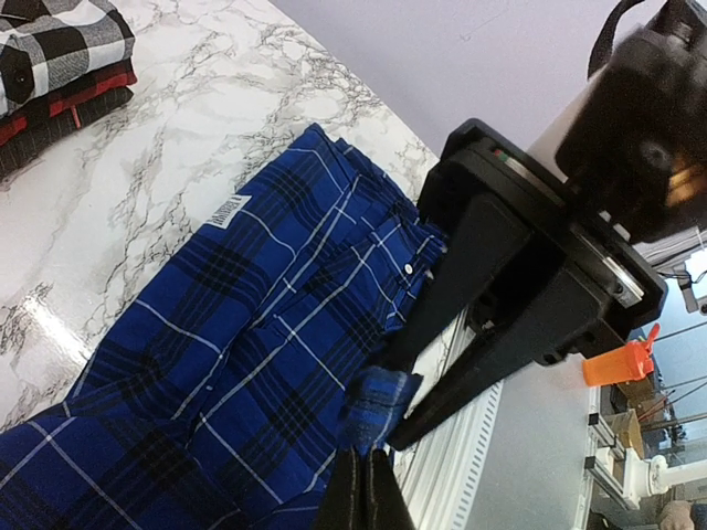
what is distance of the point at column 429, row 381 to the camera
Give it in cm. Tell me briefly.
Answer: Depth: 43.0 cm.
Give the 3D distance separating the point at column 76, row 82 and the point at column 84, row 336. Give it in cm. Tell me briefly.
Answer: 20.8 cm
Of the two, the point at column 582, row 69 and the point at column 84, row 336, which is closest to the camera? Tell me briefly.
Answer: Should be the point at column 84, row 336.
What is the distance between the camera and the point at column 301, row 201? Give it in cm. Tell me briefly.
Answer: 38.4 cm, roughly.
So how far away from us is the point at column 403, row 191 in this picture? Give it in cm. Tell me briefly.
Answer: I'd say 53.6 cm.
What's the distance to the point at column 76, row 82 from the camera position? Give it in cm. Tell me briefly.
Answer: Maybe 21.9 cm.
Distance of the point at column 283, row 394 from the lens? Give it in cm. Tell me briefly.
Answer: I'd say 29.9 cm.
